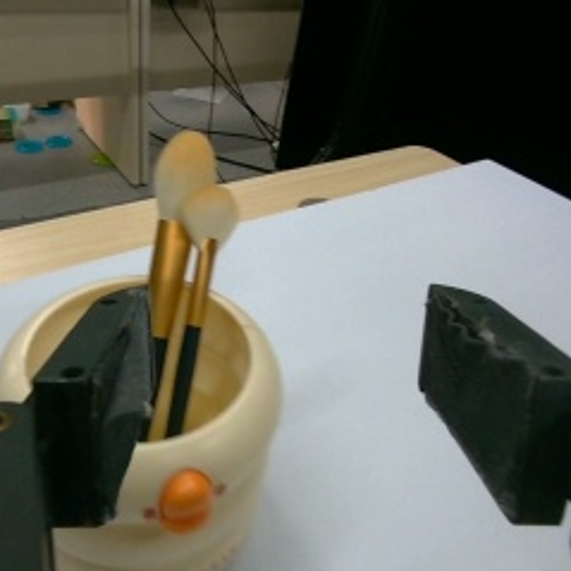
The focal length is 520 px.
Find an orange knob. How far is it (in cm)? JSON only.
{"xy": [185, 495], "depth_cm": 15.2}
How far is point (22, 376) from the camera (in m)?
0.170
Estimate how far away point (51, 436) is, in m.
0.073
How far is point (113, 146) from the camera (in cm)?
186.8
